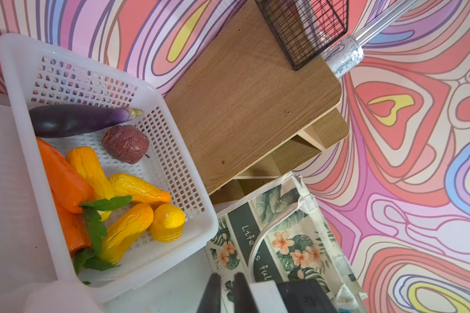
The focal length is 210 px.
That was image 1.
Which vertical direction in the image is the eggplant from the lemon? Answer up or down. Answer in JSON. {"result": "up"}
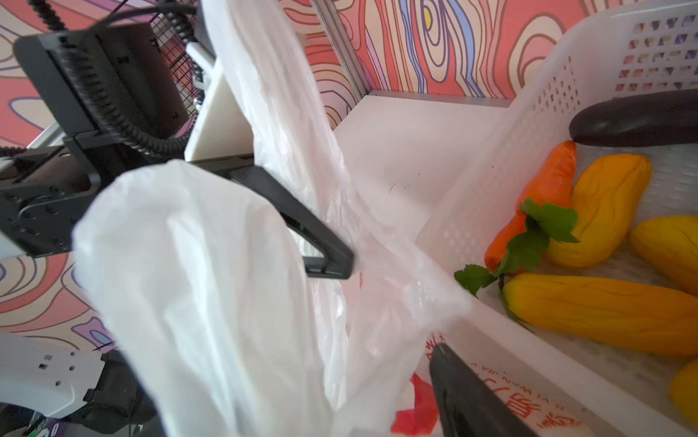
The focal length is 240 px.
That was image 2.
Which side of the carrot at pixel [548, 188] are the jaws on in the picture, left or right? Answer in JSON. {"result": "left"}
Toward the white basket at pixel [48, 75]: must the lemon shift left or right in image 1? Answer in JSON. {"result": "left"}
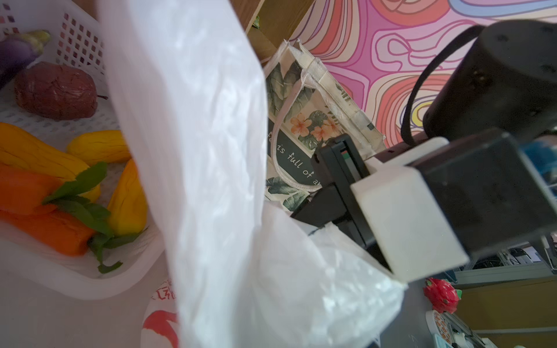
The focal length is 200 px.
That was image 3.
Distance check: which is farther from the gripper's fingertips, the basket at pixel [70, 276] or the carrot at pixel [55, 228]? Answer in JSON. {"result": "carrot"}
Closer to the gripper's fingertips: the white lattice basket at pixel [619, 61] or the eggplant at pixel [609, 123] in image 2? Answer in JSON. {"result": "eggplant"}
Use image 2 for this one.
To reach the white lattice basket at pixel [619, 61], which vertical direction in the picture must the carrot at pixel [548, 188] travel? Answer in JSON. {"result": "up"}
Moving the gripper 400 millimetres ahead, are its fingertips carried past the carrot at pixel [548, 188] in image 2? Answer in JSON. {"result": true}
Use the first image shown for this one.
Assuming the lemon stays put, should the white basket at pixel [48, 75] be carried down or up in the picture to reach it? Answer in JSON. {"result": "down"}
